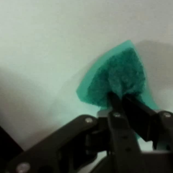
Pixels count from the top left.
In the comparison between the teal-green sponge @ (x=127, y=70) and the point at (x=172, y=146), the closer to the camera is the point at (x=172, y=146).
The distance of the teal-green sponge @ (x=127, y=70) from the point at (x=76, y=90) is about 2.0 in.
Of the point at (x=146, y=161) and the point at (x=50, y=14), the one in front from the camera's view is the point at (x=146, y=161).
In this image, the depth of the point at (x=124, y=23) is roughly 6.5 in.
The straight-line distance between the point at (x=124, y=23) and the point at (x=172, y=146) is 4.2 in.
